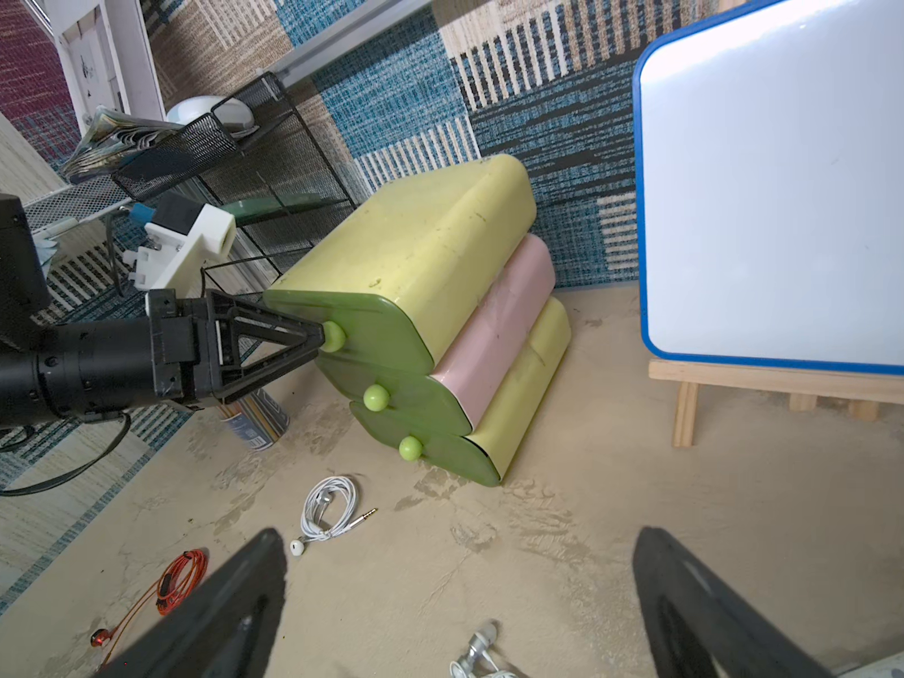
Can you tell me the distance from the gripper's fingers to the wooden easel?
Around 28.8 centimeters, I'd say.
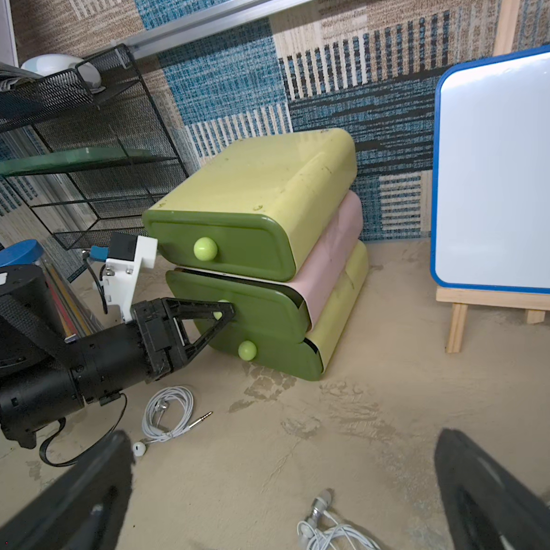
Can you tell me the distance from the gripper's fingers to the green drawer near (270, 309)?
Around 25.7 centimeters, I'd say.
